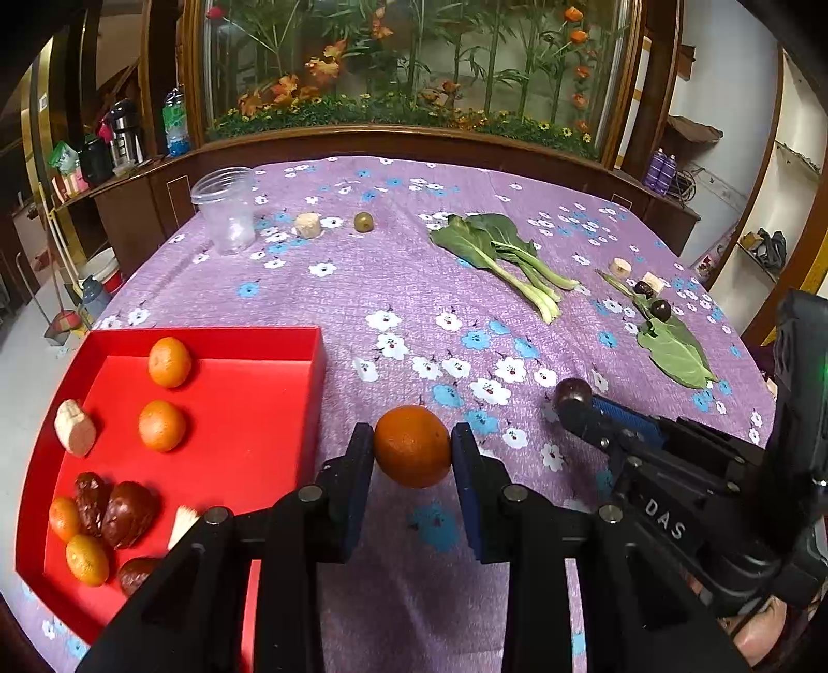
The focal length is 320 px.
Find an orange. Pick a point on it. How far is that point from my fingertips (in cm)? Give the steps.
Where the fingertips would meet: at (412, 431), depth ≈ 13.1 cm
Orange: at (412, 452), depth ≈ 11.1 cm
Ahead = object depth - fingertip depth = 11.1 - 13.1 = -2.0 cm
Right of the fingertips ≈ 0.0 cm
Down from the fingertips ≈ 0.3 cm
Straight-line distance = sqrt(ahead^2 + right^2 + down^2) = sqrt((-2.0)^2 + 0.0^2 + 0.3^2) = 2.0 cm
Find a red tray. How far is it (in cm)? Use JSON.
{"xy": [251, 396], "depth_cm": 19.3}
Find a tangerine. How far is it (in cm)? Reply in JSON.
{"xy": [162, 424], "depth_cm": 14.4}
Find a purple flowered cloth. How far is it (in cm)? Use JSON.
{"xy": [415, 325], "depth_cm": 25.1}
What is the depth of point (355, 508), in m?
0.08
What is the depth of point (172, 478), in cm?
14.4
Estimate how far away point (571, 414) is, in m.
0.16
